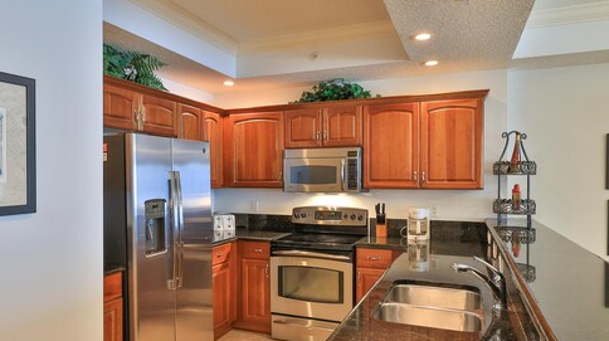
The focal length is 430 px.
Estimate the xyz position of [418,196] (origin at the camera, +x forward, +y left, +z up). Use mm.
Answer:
(4102, -1068, -253)

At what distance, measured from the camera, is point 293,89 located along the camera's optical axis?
14.7 feet

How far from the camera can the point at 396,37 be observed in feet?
11.7

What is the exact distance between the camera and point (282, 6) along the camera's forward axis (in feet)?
10.4

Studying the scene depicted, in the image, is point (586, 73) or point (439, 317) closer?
point (439, 317)

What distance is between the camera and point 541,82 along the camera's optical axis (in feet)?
12.5

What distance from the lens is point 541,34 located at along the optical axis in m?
3.41

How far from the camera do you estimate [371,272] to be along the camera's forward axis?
3.62 meters

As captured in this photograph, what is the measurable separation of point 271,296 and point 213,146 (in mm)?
1598

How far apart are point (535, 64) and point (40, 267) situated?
12.5 ft

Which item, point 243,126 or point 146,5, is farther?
point 243,126

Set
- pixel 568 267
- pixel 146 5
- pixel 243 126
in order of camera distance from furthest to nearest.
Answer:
1. pixel 243 126
2. pixel 146 5
3. pixel 568 267

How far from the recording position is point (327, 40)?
377 cm

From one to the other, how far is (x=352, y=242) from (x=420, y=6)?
86.2 inches

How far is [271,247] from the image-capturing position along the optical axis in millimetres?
3929

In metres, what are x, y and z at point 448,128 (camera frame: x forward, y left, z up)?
(3.77, -1.23, 0.35)

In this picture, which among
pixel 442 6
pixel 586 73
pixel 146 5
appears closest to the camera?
pixel 442 6

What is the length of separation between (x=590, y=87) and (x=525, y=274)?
2.80m

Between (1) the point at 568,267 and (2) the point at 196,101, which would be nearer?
(1) the point at 568,267

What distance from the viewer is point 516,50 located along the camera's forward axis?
3455mm

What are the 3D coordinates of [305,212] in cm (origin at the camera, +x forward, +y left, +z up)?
(441, 0, -43)

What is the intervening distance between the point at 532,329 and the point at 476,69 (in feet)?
9.18

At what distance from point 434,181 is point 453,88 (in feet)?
2.90
